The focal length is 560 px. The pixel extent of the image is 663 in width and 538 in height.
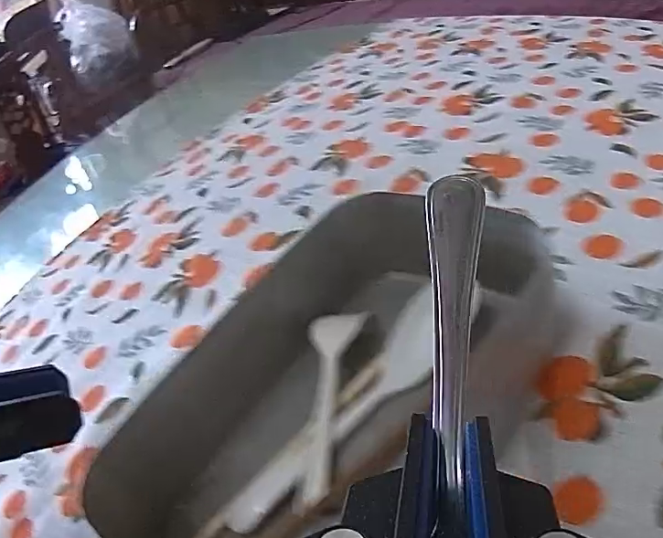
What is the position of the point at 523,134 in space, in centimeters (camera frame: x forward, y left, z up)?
(39.8, -14.1, 10.3)

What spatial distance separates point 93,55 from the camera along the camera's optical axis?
1766 mm

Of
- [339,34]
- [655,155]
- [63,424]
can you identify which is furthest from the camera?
[339,34]

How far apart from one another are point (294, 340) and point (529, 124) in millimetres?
257

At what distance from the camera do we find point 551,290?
216 mm

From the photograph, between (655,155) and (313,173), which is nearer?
(655,155)

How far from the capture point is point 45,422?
16.9cm

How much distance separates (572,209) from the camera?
0.31 metres

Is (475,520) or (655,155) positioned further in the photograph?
(655,155)

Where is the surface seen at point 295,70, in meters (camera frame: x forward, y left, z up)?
(0.735, 0.056, 0.268)

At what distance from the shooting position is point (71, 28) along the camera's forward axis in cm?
173.7

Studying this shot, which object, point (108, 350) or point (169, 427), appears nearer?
point (169, 427)

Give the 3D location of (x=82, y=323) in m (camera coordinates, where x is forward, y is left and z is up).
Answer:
(0.411, 0.197, -0.040)

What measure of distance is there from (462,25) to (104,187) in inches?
19.57

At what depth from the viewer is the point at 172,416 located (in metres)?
0.24

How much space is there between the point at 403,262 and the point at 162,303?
0.18 m

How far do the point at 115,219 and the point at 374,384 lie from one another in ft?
1.30

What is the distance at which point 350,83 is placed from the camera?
2.017 feet

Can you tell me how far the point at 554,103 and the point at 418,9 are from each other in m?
1.00

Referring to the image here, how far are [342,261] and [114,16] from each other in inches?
75.44

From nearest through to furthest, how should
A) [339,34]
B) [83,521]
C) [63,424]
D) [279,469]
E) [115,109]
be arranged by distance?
[63,424], [279,469], [83,521], [339,34], [115,109]

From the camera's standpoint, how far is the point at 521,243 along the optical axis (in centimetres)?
23.9

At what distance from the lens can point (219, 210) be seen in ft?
1.54
